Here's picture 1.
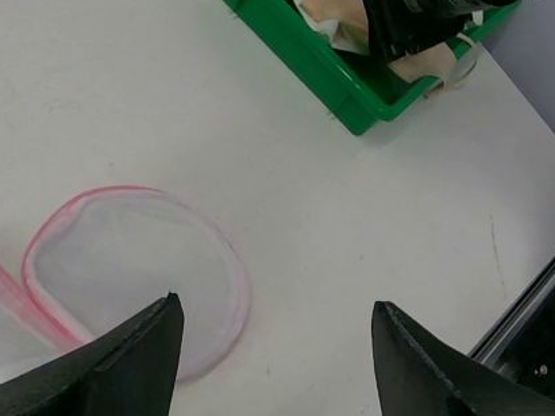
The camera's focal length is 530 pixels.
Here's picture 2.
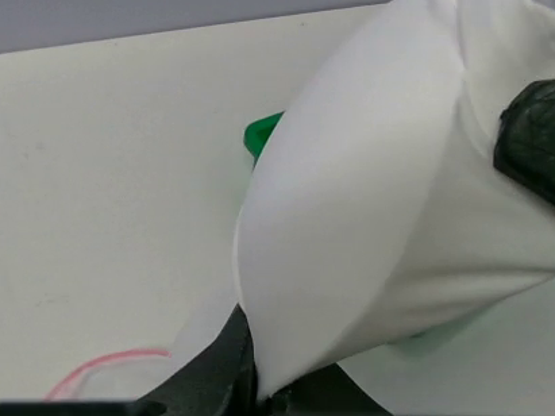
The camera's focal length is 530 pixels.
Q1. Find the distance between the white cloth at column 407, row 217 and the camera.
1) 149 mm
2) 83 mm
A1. 2

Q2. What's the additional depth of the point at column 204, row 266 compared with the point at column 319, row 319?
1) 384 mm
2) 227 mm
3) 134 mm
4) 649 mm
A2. 1

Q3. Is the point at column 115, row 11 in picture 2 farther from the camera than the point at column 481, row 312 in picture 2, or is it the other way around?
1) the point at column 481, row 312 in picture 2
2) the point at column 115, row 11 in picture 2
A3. 2

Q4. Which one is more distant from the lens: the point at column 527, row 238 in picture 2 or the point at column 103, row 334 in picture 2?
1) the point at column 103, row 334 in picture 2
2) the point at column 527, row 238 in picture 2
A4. 1

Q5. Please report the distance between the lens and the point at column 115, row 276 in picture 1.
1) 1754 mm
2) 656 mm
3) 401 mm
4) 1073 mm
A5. 3

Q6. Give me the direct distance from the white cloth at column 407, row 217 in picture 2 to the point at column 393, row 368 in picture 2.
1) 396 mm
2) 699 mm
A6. 1

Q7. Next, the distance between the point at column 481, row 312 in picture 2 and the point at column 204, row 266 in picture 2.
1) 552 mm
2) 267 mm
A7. 2

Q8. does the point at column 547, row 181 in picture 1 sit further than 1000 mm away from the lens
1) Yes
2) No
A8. 2

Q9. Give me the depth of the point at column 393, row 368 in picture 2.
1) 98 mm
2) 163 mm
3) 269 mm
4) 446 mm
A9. 4

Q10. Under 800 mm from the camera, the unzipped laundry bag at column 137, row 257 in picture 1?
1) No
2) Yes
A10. 2

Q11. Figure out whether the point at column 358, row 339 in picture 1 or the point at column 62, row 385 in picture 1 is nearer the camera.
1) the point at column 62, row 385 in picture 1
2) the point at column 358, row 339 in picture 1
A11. 1

